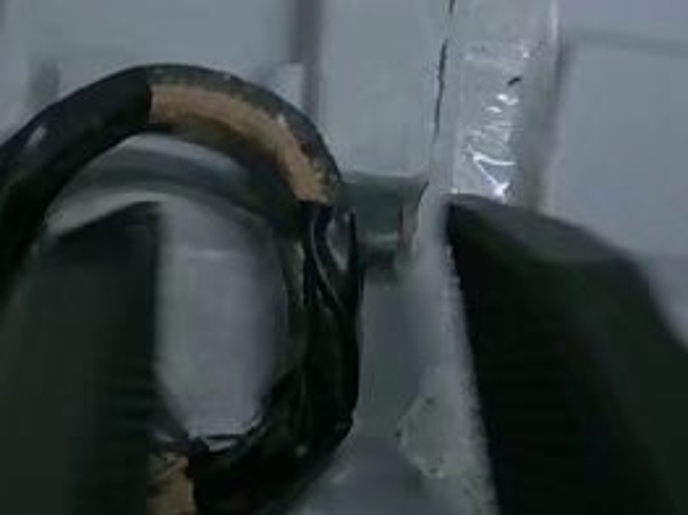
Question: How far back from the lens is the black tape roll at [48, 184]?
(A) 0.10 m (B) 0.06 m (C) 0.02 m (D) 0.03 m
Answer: (A)

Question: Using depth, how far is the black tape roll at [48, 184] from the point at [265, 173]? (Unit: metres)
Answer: 0.02 m

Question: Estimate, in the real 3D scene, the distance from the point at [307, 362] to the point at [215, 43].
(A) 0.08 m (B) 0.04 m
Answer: (B)

